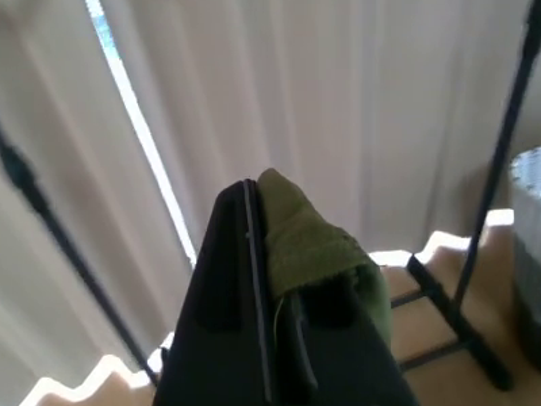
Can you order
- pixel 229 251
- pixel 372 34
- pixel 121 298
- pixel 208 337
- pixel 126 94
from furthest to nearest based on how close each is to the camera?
pixel 121 298, pixel 372 34, pixel 126 94, pixel 229 251, pixel 208 337

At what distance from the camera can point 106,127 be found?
0.717m

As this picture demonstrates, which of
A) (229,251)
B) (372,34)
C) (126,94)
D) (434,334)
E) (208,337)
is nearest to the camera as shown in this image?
(208,337)

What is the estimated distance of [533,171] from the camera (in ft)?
3.261

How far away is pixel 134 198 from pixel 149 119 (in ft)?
0.613

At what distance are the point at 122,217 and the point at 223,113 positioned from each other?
304 mm

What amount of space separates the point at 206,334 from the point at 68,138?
2.509 ft

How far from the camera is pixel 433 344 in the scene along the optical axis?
1155 millimetres

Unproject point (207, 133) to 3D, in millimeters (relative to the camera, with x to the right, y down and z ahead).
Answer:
(-124, -135, 854)

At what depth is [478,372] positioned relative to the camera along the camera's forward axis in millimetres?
1092

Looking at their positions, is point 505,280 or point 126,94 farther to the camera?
point 505,280

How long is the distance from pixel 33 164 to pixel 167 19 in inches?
12.60

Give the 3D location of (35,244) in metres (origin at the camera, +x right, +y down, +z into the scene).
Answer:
(-0.464, 0.080, 0.835)

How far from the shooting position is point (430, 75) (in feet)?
3.083

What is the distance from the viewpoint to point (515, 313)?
3.676 ft

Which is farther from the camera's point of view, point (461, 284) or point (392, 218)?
point (392, 218)

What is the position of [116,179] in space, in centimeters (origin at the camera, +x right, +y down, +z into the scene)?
(-28.8, -4.6, 81.1)

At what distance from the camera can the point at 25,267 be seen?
86.0cm

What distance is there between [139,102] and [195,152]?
17.5cm

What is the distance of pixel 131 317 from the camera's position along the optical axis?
1.075 m

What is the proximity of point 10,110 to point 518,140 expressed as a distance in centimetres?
113.2

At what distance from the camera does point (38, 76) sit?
667 mm

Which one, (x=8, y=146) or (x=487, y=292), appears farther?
(x=487, y=292)
